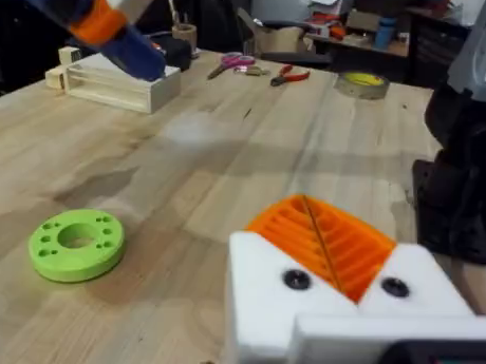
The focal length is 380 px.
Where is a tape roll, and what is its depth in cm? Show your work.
Pixel: (366, 85)
Opposite edges: (336, 81), (386, 89)
Span in the image = sqrt((386 - 336)**2 + (89 - 81)**2) = 51 px
Physical span ~ 10.1 cm
Distance = focal length * physical span / span in the image = 380 * 10.1 / 51 = 75.3 cm
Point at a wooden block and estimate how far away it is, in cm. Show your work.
Pixel: (95, 80)
Opposite edges: (65, 73), (178, 93)
Span in the image = sqrt((178 - 65)**2 + (93 - 73)**2) = 115 px
Physical span ~ 21.0 cm
Distance = focal length * physical span / span in the image = 380 * 21.0 / 115 = 69.4 cm
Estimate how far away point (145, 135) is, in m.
0.601
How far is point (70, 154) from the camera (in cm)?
54.2
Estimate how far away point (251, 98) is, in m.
0.758
